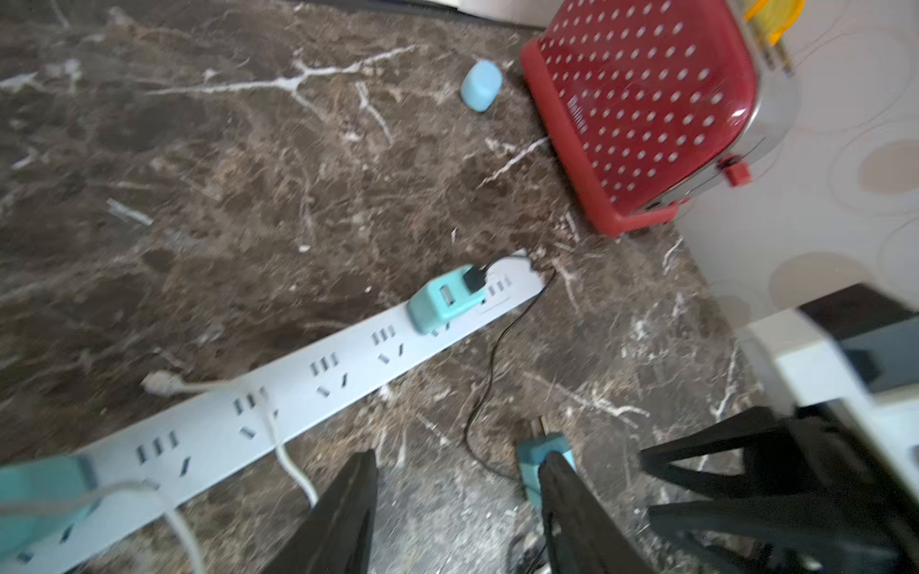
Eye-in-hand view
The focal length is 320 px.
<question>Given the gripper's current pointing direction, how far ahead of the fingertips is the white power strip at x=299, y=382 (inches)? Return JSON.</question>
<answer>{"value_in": 3.4}</answer>
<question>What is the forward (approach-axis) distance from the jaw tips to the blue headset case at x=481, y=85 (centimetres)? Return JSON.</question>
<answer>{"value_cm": 36.5}</answer>
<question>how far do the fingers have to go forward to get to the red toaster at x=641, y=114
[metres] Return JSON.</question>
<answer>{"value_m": 0.311}</answer>
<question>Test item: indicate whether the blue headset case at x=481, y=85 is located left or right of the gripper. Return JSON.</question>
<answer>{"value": "right"}</answer>
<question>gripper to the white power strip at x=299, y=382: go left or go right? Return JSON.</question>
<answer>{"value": "left"}</answer>
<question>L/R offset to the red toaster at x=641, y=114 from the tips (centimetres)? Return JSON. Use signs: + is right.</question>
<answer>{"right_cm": 19.3}</answer>
